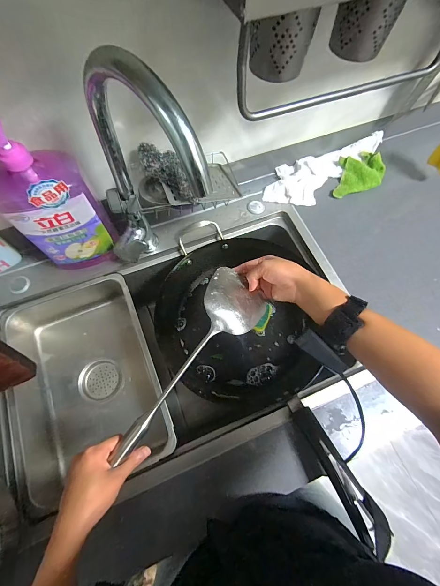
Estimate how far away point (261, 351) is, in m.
0.524
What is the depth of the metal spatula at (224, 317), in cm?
38.3
